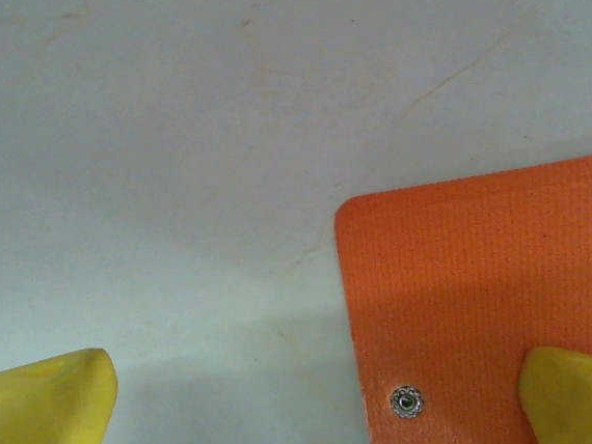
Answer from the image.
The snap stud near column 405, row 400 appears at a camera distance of 100 mm.
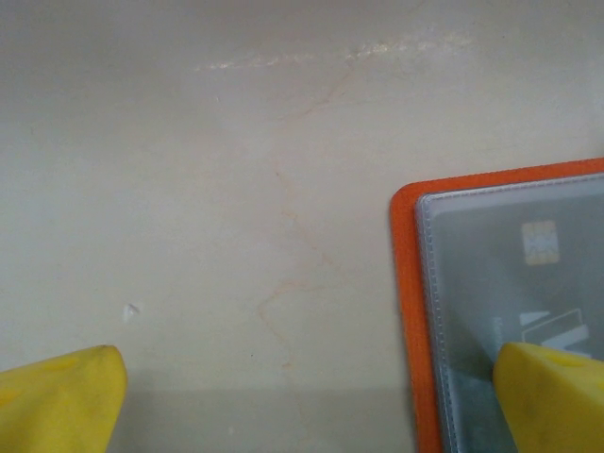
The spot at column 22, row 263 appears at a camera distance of 115 mm.
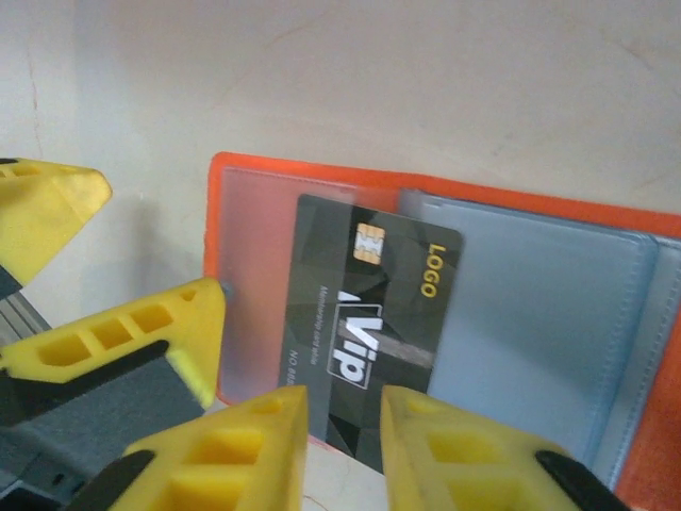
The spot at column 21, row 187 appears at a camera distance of 174 mm.
